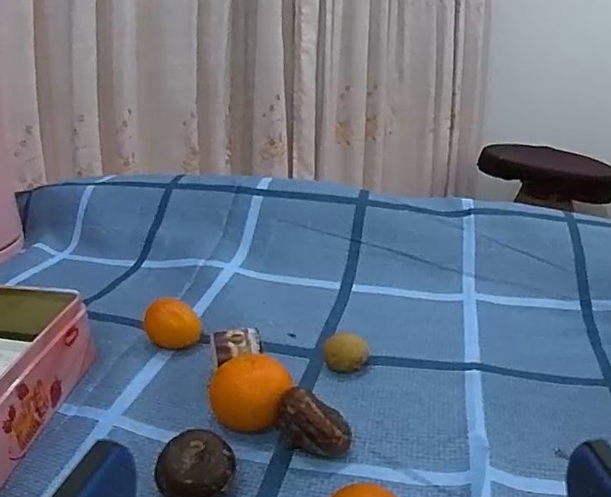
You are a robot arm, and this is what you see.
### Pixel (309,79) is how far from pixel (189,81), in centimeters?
44.9 centimeters

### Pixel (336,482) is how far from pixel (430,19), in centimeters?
223.0 centimeters

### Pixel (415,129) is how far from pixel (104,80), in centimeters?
142.0 centimeters

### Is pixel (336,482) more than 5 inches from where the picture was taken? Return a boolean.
true

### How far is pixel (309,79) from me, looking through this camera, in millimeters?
1656 millimeters

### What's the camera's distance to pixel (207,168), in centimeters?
153.0 centimeters

